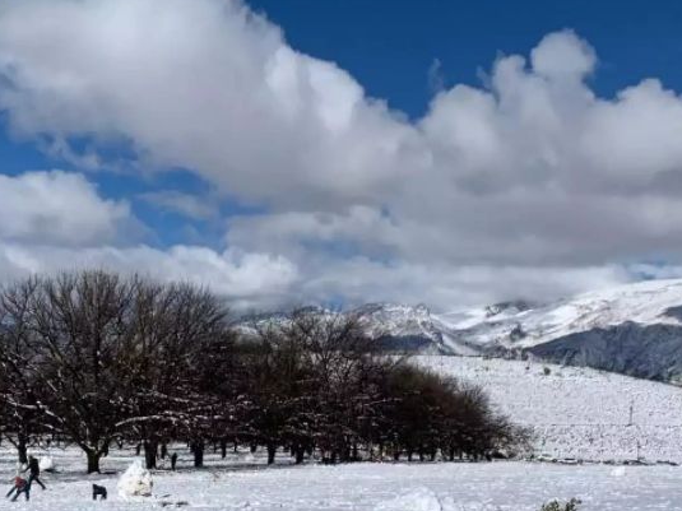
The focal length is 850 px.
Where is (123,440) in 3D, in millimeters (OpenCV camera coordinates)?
(-11656, 9889, 45173)

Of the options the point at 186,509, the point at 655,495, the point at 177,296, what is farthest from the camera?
the point at 177,296

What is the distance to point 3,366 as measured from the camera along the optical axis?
46.2 metres

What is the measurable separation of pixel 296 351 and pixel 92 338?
18851mm

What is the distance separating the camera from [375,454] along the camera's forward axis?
78190 millimetres

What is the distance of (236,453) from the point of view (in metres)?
76.9

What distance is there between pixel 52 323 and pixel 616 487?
30.1 meters

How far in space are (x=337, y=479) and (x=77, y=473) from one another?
46.4 ft

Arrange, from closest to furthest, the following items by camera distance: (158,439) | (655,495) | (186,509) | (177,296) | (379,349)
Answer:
(186,509) → (655,495) → (158,439) → (177,296) → (379,349)

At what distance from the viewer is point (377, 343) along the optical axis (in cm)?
6696

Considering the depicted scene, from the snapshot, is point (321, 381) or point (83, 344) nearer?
point (83, 344)

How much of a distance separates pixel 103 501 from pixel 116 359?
21768mm

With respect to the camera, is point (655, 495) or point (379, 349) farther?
point (379, 349)

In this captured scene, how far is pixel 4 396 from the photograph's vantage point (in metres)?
44.8

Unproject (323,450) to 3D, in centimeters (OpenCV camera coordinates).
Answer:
(-125, 1346, 5891)

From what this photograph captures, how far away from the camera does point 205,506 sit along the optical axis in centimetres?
2151

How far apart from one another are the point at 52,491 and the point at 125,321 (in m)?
18.5

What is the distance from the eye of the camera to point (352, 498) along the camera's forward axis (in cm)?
2424

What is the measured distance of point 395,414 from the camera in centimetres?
7425

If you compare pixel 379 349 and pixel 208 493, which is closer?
pixel 208 493

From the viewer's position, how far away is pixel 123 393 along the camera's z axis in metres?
43.7

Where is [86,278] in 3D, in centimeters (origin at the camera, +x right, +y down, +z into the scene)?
(-1408, 128, 4655)

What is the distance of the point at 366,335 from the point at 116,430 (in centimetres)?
2678
